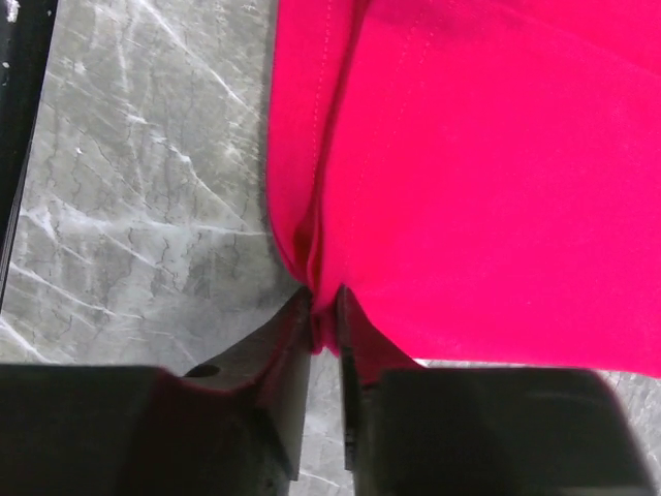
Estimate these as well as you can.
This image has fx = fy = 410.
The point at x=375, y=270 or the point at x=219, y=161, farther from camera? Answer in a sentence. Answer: It's the point at x=375, y=270.
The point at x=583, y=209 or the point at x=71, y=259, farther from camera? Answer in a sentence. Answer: It's the point at x=583, y=209.
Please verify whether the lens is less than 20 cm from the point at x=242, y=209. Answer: Yes
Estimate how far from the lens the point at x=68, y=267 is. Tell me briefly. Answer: Depth: 12.8 cm.
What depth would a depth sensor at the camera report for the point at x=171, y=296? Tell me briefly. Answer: Around 14.0 cm.
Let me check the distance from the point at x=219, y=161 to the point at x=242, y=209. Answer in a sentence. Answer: I get 1.7 cm.
